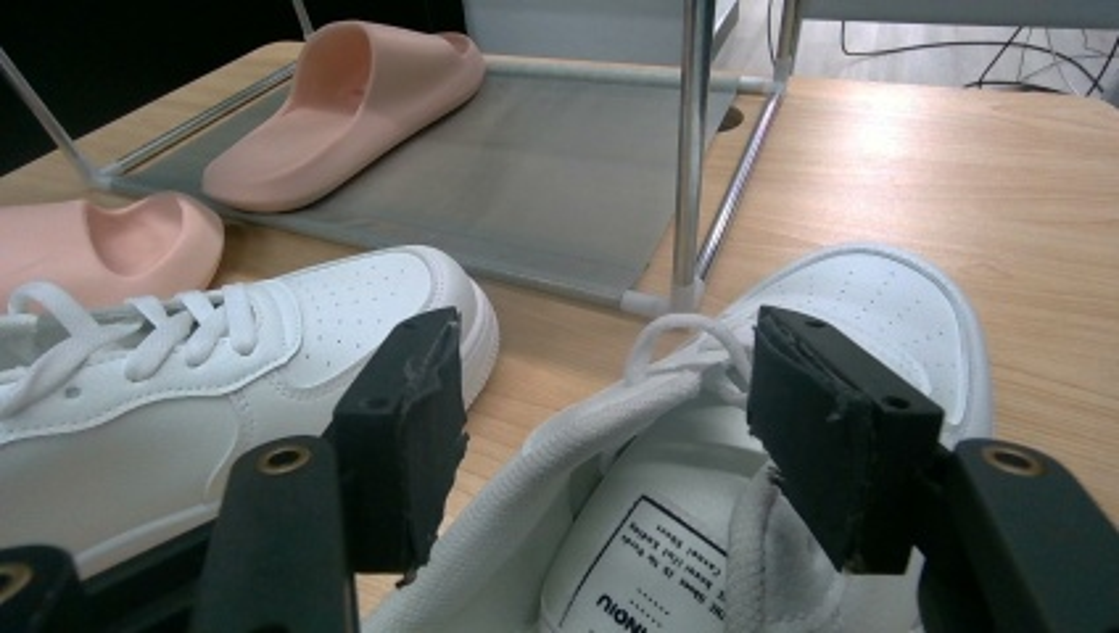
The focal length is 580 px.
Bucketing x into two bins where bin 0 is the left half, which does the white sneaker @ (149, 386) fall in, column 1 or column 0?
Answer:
column 0
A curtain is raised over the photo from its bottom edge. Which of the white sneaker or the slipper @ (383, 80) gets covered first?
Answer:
the white sneaker
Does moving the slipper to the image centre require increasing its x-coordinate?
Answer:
yes
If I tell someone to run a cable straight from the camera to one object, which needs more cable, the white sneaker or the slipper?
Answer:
the slipper
